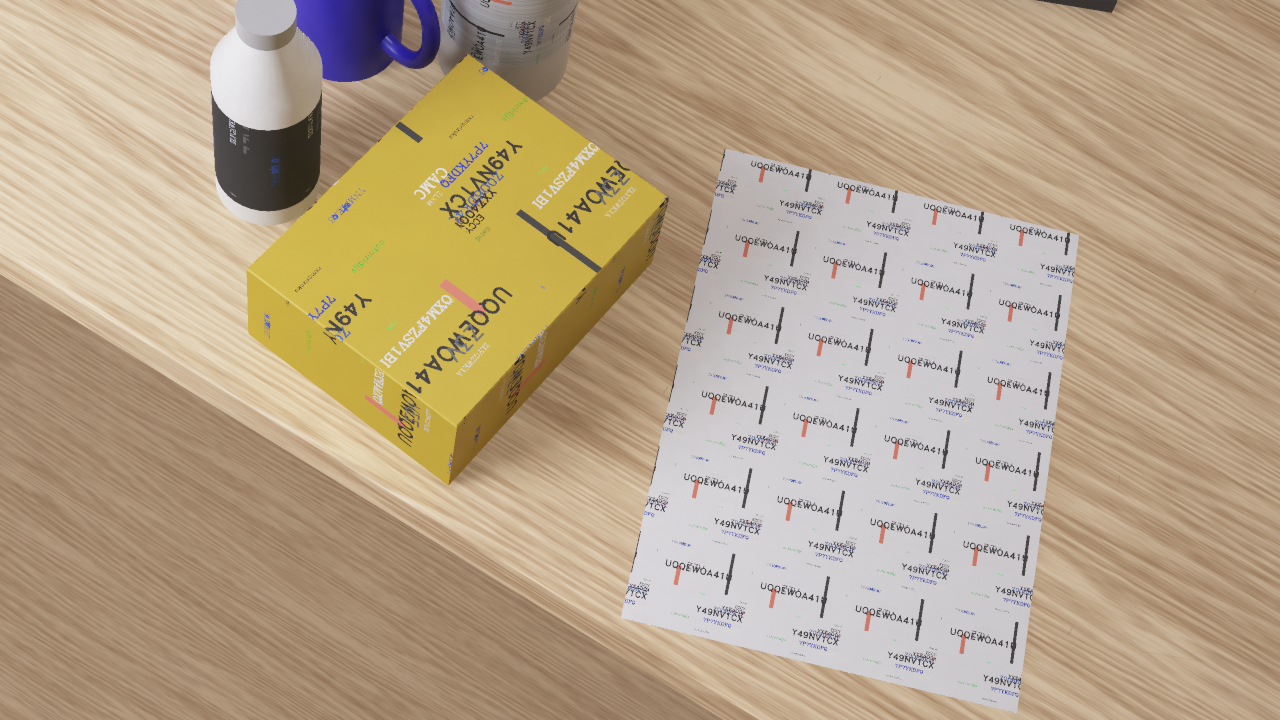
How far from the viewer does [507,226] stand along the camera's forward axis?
1236 mm

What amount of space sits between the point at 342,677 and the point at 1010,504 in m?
0.96

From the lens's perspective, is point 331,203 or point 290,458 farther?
point 290,458

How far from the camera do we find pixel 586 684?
212.2 centimetres

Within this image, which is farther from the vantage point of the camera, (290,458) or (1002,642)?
(290,458)

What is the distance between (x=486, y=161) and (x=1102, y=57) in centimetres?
40.7

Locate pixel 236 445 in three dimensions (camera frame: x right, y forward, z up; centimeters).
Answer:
(-37.1, 218.5, -7.9)

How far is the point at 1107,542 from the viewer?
4.186ft

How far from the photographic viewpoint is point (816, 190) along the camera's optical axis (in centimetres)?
135.6

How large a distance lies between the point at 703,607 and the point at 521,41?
326mm

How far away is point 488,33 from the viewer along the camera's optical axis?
1295mm

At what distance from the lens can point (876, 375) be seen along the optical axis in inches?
51.37

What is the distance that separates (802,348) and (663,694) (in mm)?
879

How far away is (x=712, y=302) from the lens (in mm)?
1313

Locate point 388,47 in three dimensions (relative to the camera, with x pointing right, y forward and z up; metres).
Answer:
(-0.141, 1.328, 0.175)

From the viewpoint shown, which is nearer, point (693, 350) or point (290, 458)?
point (693, 350)

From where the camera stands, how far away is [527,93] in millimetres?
1347
